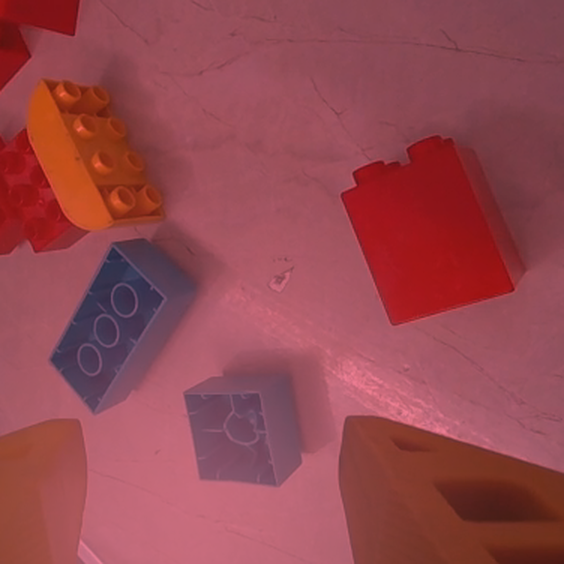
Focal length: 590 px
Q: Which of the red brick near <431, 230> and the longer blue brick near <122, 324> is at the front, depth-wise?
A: the red brick
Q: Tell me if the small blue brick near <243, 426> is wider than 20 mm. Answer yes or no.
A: yes
